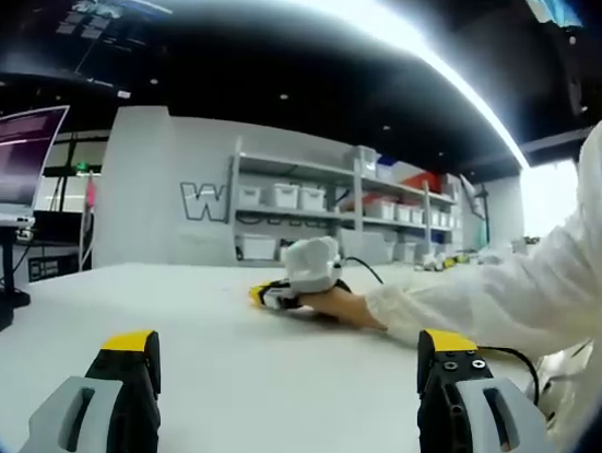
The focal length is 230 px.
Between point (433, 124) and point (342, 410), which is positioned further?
point (433, 124)

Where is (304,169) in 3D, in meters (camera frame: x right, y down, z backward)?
(0.037, -0.596, -2.351)

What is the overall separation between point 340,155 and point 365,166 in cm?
85.6

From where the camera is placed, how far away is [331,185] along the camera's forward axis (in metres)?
2.76

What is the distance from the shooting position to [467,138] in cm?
287.0

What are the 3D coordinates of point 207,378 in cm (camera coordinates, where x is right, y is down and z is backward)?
(-8.0, 13.0, -15.6)

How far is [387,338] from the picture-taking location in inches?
10.63

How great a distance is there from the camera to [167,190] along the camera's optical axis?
91.31 inches

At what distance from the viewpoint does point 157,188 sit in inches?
89.57

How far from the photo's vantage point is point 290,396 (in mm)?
145

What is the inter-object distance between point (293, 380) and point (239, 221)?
2.33 metres

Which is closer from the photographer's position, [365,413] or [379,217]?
[365,413]

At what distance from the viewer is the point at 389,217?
2.54 metres

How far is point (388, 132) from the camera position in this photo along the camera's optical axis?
312.9 centimetres

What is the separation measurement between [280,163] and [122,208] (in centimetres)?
189.0

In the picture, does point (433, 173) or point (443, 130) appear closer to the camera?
point (443, 130)

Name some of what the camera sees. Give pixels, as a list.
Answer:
- white sleeve (514, 299)

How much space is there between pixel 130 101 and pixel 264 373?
139.47 inches
